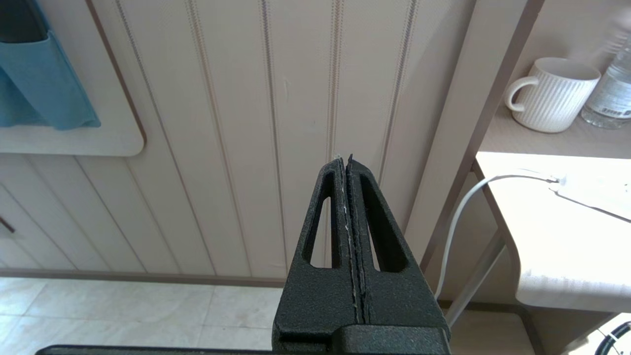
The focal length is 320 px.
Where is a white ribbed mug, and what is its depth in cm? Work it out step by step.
Location: (559, 83)
Opposite edges: (526, 126), (568, 59)
Span in the image = sqrt((568 - 526)^2 + (126 - 59)^2) = 79 px
True span ≈ 13.5 cm
Depth = focal length * true span / span in the image = 320 * 13.5 / 79 = 54.7 cm
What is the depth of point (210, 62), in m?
0.524
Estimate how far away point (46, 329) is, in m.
0.985
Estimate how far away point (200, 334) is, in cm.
97.8
